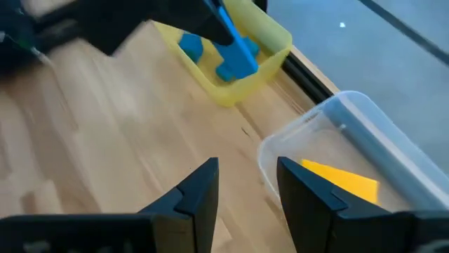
gripper advance needed to reach the yellow bin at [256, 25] = 28.9 centimeters.
pre-approach gripper alignment for the yellow bin = Right by 3.2 centimeters, up by 7.9 centimeters.
gap fingertips the blue block at [191, 44] = 28.7 centimeters.
